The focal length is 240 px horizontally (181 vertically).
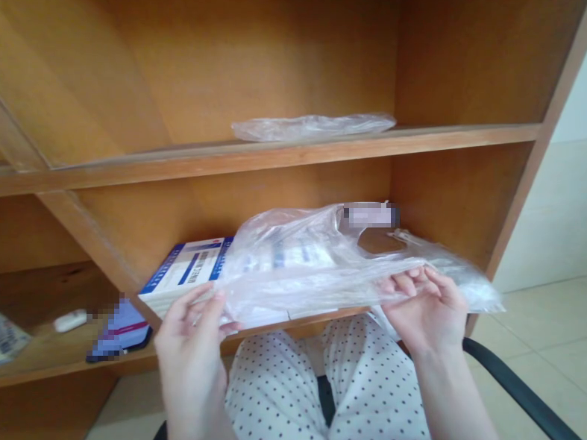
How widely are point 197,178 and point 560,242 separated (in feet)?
5.064

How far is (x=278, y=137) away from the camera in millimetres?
339

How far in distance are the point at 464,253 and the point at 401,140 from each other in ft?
1.142

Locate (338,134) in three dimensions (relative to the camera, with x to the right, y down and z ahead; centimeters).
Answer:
(6.1, -15.6, 32.3)

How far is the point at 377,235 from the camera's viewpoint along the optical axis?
1.999 ft

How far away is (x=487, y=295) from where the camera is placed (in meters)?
0.372

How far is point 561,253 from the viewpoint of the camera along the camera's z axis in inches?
41.87

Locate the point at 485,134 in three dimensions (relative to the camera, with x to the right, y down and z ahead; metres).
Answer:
(0.217, -0.128, 0.252)

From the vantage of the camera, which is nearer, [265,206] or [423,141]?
[423,141]

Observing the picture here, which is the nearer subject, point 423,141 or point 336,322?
point 423,141

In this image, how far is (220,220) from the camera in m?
0.663

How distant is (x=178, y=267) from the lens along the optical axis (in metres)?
0.360

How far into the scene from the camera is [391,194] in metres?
0.674

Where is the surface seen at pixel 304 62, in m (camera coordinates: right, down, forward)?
(0.022, -0.432, 0.491)

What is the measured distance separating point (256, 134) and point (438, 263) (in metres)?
0.444

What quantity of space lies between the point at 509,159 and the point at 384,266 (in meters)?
0.271

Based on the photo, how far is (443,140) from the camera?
0.252 m

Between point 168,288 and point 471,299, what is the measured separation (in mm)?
447

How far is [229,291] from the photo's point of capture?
10.22 inches

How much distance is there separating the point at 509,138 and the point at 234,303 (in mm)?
396
